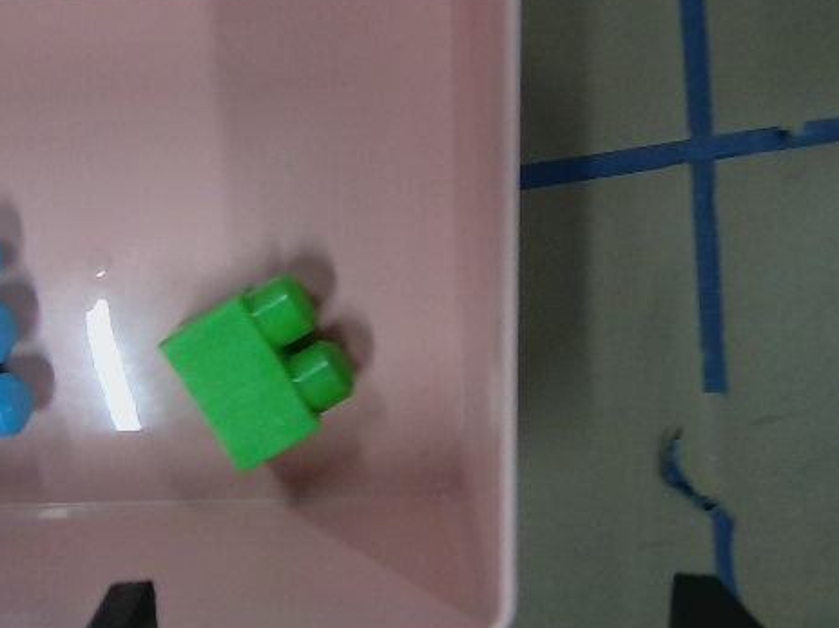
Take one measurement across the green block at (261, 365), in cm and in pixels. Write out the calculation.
Physical size ≈ 6.2 cm
Edge pixels: (224, 305), (305, 437)
Size in pixels = √((305 - 224)² + (437 - 305)²) = 155 px
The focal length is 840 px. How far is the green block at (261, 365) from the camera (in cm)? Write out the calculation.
Distance from the camera = focal length × physical size / size in pixels = 840 × 6.2 / 155 = 33.6 cm
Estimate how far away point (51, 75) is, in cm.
34.3
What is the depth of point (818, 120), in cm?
33.9
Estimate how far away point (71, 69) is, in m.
0.34
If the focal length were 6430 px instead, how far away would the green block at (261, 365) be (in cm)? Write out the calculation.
Distance from the camera = focal length × physical size / size in pixels = 6430 × 6.2 / 155 = 257.2 cm
